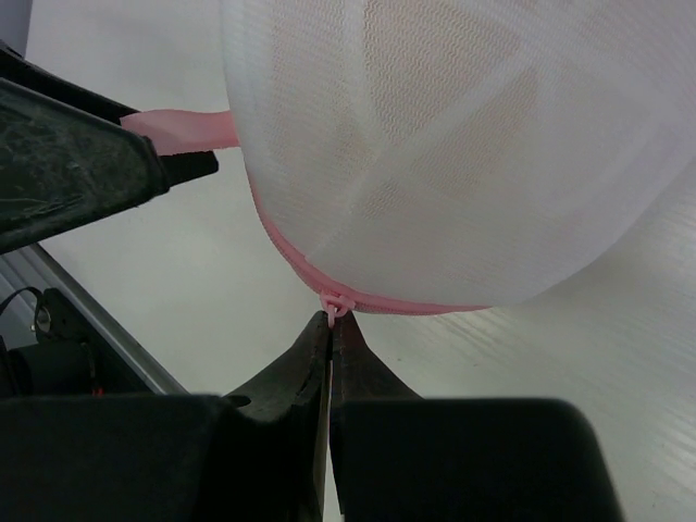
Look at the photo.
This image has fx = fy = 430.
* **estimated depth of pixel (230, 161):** 31.2cm
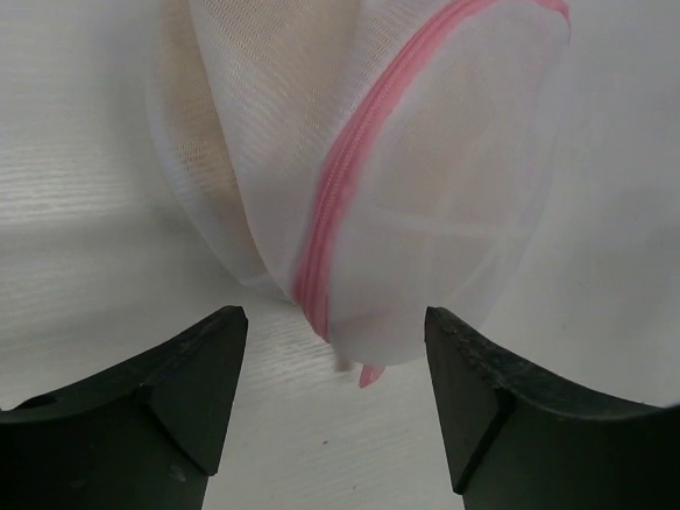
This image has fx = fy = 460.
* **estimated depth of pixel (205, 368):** 11.3cm
